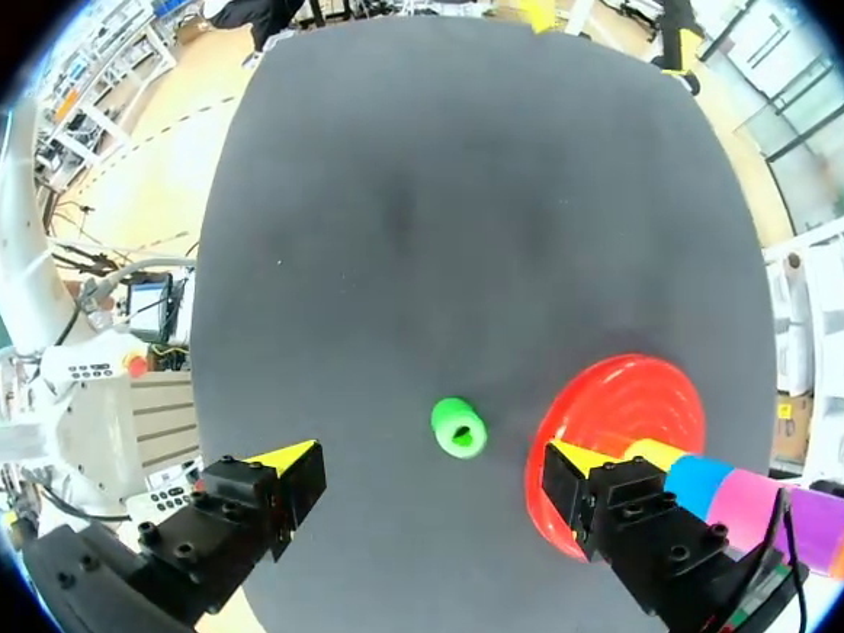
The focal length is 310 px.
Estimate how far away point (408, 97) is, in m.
0.216
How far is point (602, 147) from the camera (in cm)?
21.8
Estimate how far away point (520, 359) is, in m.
0.200
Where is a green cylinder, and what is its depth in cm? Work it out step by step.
Location: (459, 431)
Endpoints: (440, 446), (474, 412)
Apparent size = sqrt((474 - 440)**2 + (446 - 412)**2) = 48 px
Real size ~ 2.3 cm
Depth = focal length * real size / apparent size = 310 * 2.3 / 48 = 14.9 cm
